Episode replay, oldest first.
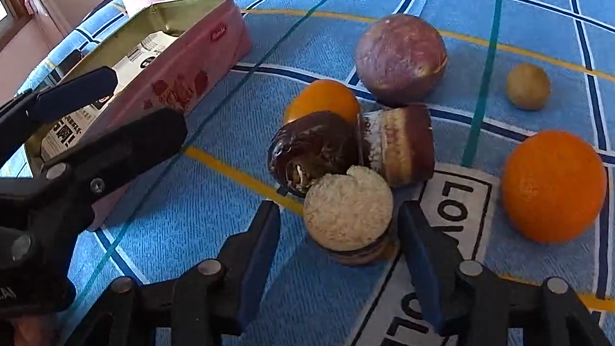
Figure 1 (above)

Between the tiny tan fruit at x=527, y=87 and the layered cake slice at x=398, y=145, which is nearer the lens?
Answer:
The layered cake slice.
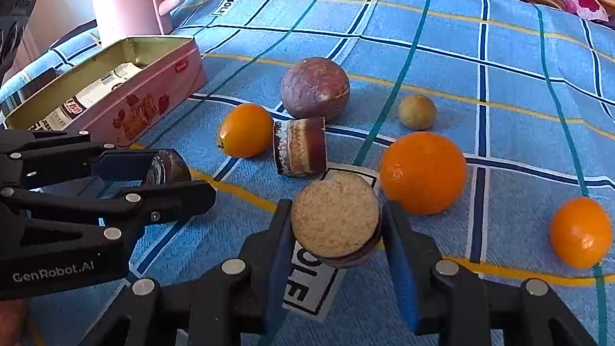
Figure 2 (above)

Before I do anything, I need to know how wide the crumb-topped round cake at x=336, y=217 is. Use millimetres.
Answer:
Approximately 32 millimeters.
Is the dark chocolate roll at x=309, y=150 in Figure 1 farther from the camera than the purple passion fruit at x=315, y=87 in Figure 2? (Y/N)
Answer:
N.
